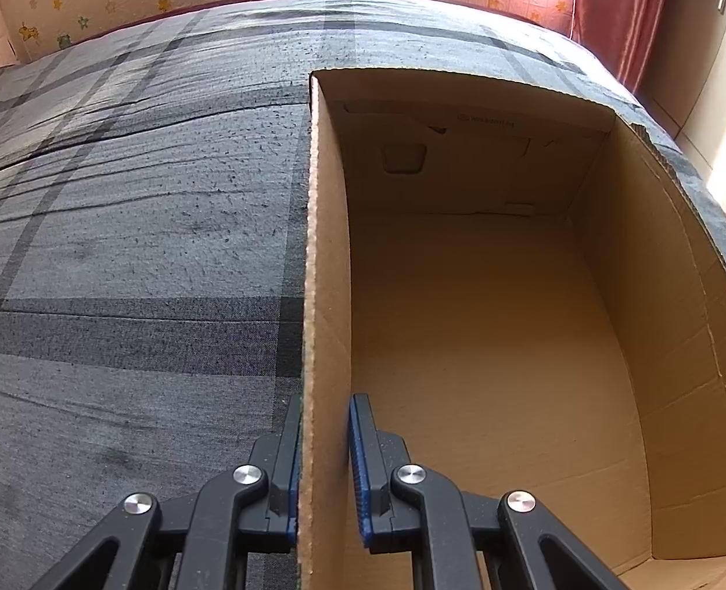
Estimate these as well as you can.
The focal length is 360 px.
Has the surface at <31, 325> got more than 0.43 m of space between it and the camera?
No.
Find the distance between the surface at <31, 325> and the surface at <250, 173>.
Around 22.7 cm.
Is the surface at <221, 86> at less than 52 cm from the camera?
Yes.
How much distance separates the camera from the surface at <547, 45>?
The depth is 59.6 cm.
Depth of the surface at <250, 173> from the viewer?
The depth is 28.4 cm.
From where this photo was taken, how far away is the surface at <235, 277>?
22.7 cm, roughly.
